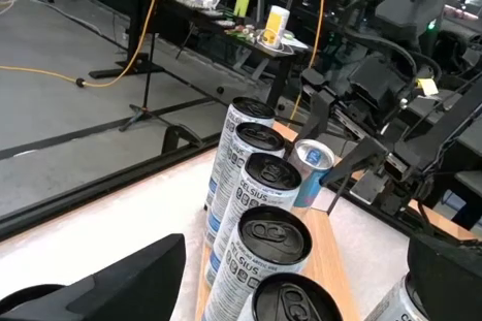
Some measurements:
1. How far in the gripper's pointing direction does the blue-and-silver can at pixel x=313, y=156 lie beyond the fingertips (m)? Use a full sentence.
The gripper's remaining advance to be level with the blue-and-silver can at pixel x=313, y=156 is 0.29 m.
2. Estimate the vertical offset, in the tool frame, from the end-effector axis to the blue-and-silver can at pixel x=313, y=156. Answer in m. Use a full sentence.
For the arm to point straight at the blue-and-silver can at pixel x=313, y=156, its up/down shift in the gripper's frame is 0.04 m down.
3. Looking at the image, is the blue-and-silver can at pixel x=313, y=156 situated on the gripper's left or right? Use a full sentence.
The blue-and-silver can at pixel x=313, y=156 is positioned to the gripper's right.
